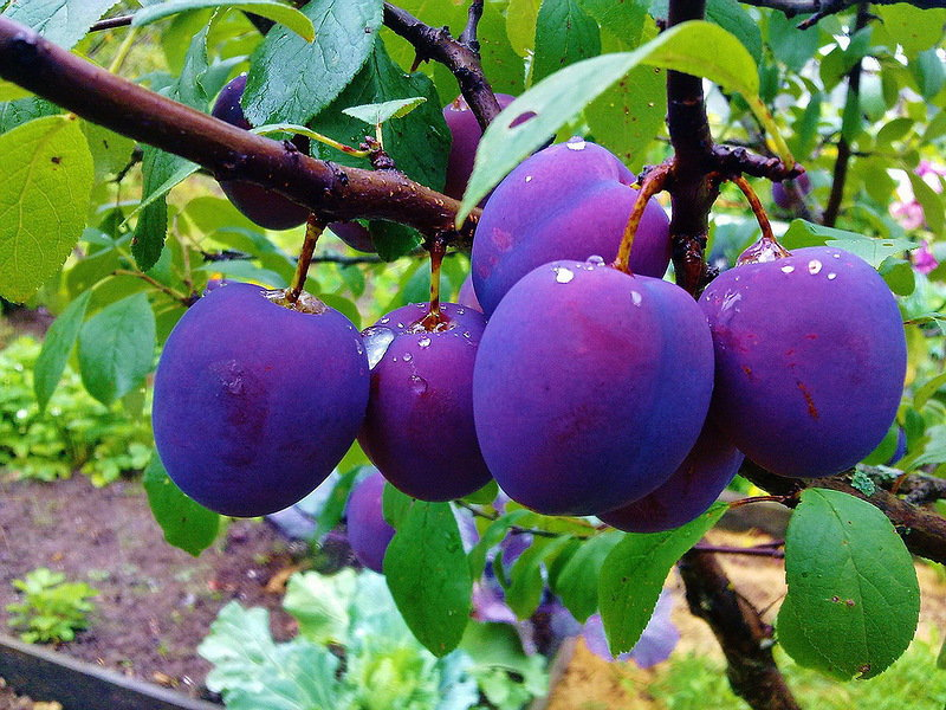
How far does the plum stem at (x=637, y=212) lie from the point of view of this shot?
234 mm
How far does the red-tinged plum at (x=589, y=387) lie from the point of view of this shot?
227 mm
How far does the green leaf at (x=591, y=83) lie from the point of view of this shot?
188 mm
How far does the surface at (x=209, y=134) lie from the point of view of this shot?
235 mm
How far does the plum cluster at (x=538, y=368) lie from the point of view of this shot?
229 mm
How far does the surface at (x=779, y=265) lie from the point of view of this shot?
243 mm
